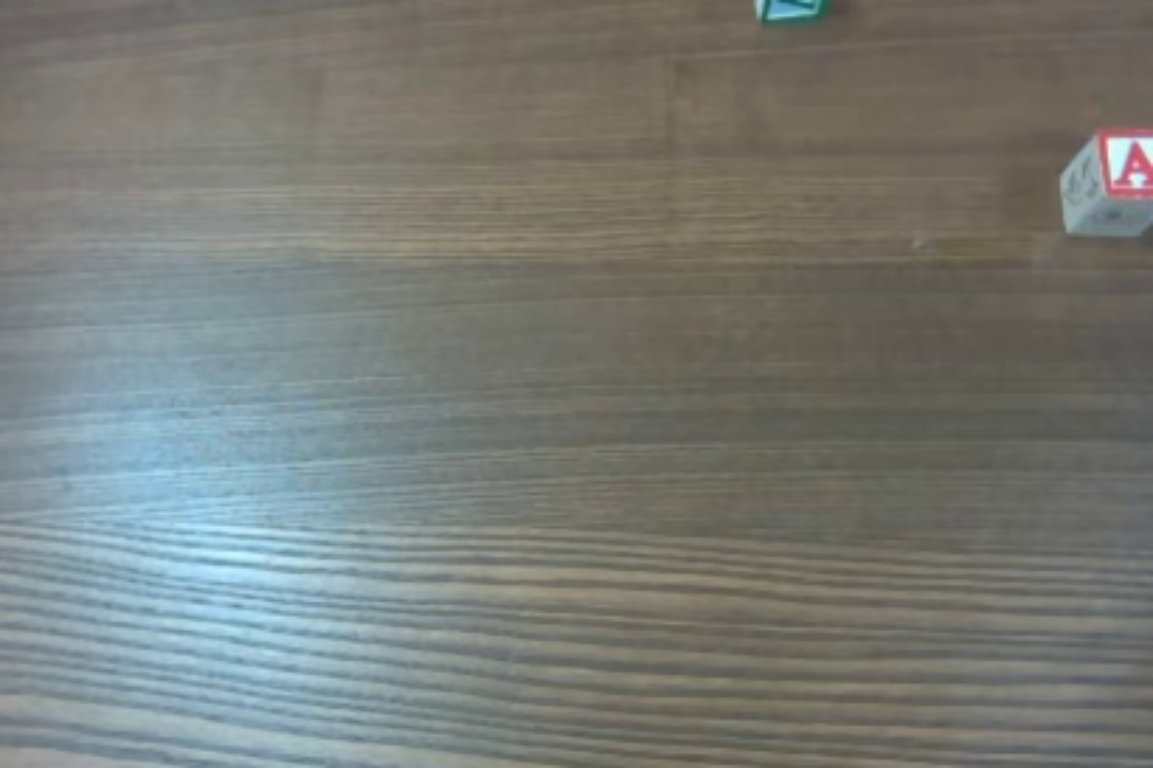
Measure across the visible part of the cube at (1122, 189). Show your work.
True size ≈ 4.0 cm
Endpoints: (1122, 130), (1122, 234)
Size in the image = 234 − 130 = 104 px
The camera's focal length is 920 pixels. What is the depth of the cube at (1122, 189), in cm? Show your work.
Distance = focal length × true size / size in the image = 920 × 4.0 / 104 = 35.4 cm
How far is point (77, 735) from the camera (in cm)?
36.7
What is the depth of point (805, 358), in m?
0.376
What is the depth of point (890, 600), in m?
0.353
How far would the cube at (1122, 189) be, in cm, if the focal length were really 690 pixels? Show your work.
Distance = focal length × true size / size in the image = 690 × 4.0 / 104 = 26.5 cm
